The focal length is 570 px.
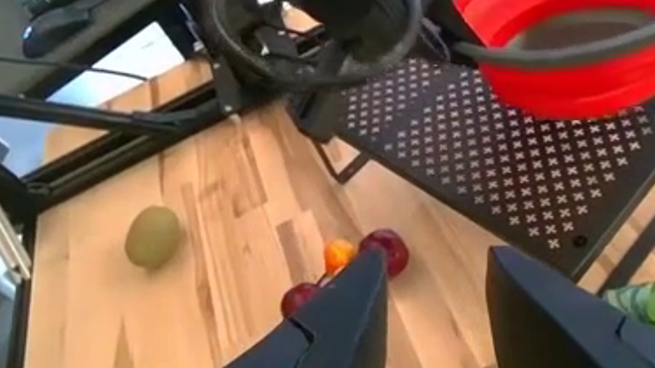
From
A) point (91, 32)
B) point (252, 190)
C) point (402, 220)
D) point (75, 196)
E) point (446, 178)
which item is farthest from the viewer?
point (91, 32)

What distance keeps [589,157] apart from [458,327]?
7.66 inches

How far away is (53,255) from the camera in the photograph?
0.765 meters

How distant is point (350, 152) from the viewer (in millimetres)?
670

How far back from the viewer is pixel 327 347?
6.7cm

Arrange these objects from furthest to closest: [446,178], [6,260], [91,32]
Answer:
[91,32]
[6,260]
[446,178]

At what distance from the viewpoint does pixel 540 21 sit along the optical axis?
427mm

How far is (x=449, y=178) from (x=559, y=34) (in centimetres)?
14.0

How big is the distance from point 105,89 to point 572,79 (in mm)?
827

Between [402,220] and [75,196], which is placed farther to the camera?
[75,196]

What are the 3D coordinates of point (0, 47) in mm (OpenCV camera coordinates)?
(-564, -238, 1041)

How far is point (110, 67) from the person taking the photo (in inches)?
39.80

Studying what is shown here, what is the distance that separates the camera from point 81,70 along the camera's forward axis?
100.2 centimetres

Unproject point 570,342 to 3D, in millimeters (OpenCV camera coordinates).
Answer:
(29, 19, 66)

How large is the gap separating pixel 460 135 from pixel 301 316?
0.386m

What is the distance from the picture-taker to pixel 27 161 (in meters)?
0.897

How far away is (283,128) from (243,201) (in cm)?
11.6

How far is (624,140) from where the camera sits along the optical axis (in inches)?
15.00

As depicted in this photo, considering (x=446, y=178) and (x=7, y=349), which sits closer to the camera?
(x=446, y=178)

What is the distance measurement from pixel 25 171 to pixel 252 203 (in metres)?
0.399

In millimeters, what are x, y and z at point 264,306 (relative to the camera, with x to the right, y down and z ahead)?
(-61, 124, 587)

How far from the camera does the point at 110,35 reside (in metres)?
0.995

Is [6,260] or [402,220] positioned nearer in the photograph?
[402,220]
